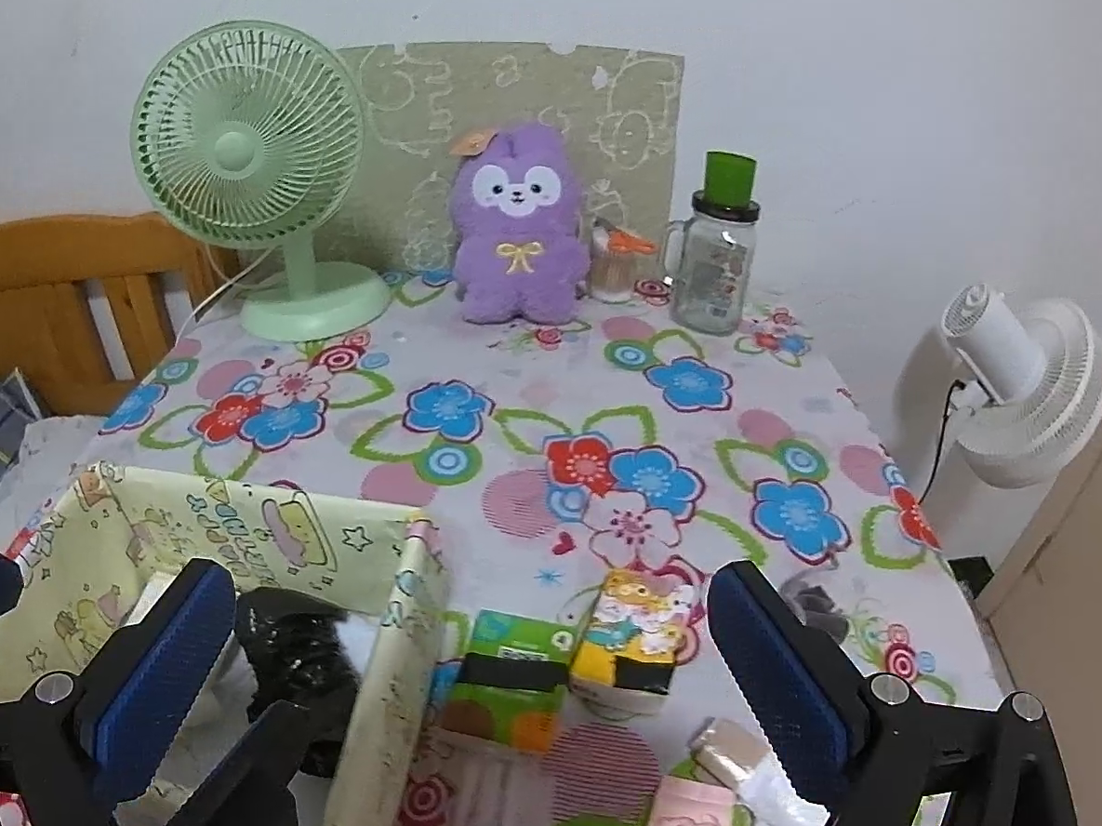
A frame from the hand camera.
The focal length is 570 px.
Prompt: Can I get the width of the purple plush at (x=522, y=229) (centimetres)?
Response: That'd be about 13.4 cm.

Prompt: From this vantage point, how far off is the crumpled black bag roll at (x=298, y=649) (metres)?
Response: It's 0.251 m away.

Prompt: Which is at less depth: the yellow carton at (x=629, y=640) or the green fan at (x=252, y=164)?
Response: The yellow carton, I think.

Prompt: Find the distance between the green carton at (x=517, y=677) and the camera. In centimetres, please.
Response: Estimated at 25.6 cm.

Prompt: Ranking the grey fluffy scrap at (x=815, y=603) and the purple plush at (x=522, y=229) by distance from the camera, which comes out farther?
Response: The purple plush is further away.

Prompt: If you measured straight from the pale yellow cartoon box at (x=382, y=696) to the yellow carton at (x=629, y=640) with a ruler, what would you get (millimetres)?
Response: roughly 147 mm

